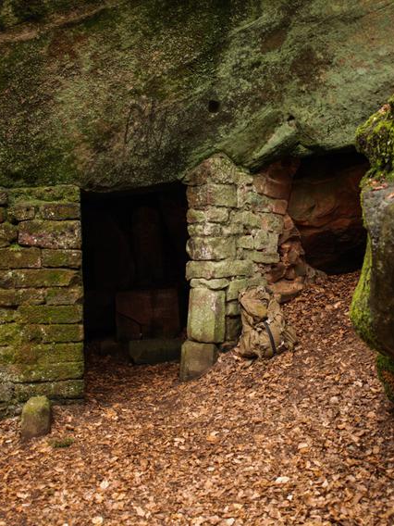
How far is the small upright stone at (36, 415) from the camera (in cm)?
465.6
